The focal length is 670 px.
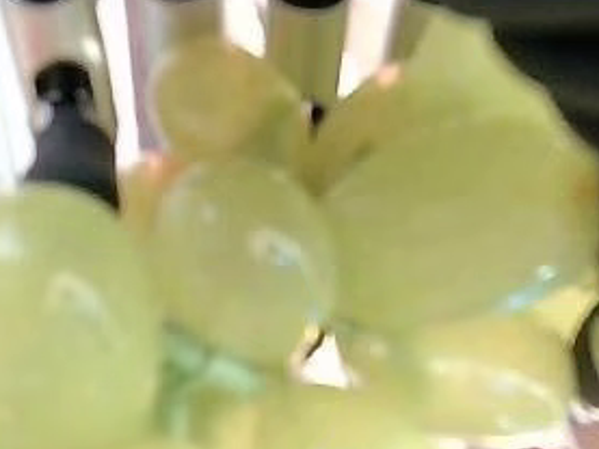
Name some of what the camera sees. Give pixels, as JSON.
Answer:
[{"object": "grapes", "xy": [189, 361]}]

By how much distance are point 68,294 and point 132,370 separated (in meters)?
0.012

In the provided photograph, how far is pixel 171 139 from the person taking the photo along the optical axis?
4.36 inches

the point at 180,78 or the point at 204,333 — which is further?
the point at 180,78

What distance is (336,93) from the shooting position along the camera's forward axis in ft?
0.423

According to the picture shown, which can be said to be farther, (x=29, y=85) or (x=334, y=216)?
(x=29, y=85)

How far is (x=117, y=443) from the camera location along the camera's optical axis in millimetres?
77

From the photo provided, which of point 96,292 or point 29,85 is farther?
point 29,85

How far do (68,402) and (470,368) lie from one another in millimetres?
54

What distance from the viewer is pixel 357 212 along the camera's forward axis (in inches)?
3.62

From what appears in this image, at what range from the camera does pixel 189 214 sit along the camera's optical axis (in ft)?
0.279

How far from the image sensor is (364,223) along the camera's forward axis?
0.091 m

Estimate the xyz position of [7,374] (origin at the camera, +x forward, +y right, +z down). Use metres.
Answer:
(0.070, -0.032, 0.016)

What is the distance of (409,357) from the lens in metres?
0.094

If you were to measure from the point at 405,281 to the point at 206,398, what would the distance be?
31 millimetres

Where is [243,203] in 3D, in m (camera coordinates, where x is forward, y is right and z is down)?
(0.085, -0.007, -0.002)

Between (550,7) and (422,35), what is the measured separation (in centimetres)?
4.8

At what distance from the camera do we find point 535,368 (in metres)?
0.095
